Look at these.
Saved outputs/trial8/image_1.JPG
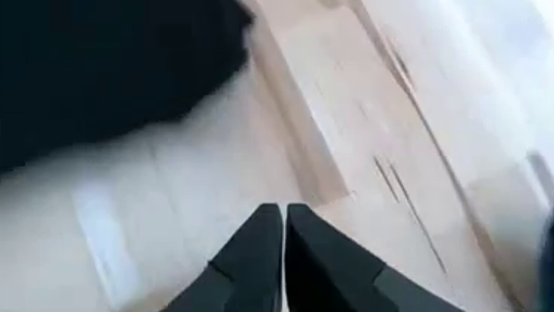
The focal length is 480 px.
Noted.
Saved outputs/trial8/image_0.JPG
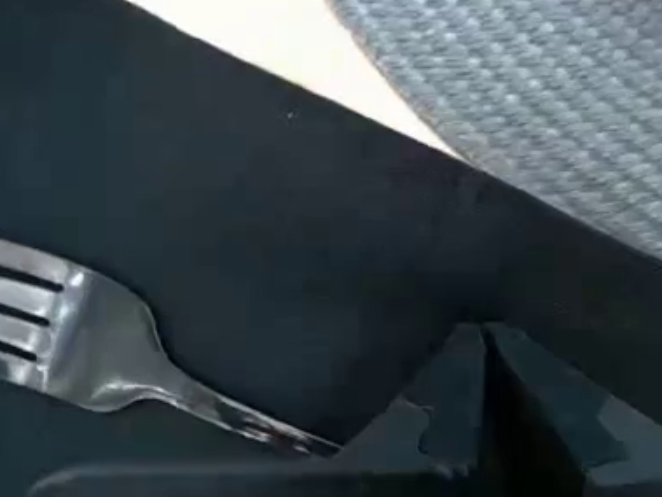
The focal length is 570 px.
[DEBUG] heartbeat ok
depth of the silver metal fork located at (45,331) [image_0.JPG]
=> around 11.9 cm
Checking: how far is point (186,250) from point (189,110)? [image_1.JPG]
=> around 4.7 cm
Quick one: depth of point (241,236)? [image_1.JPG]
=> around 8.6 cm
